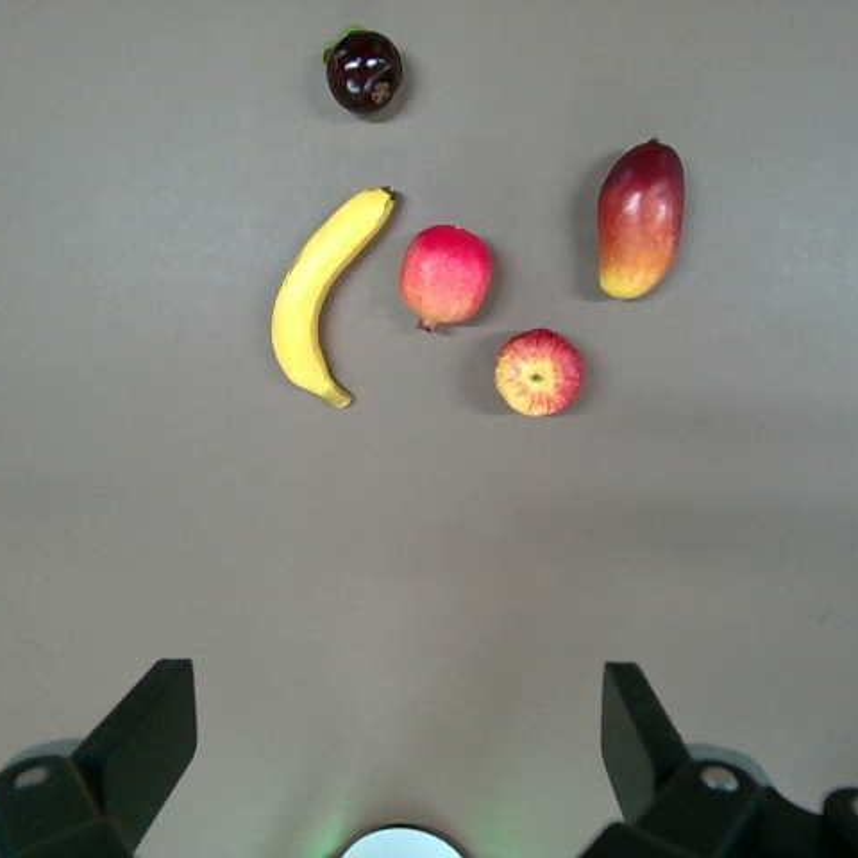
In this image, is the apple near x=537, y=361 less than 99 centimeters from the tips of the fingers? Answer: yes
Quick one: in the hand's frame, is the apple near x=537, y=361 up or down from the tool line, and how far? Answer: up: 8.7 centimeters
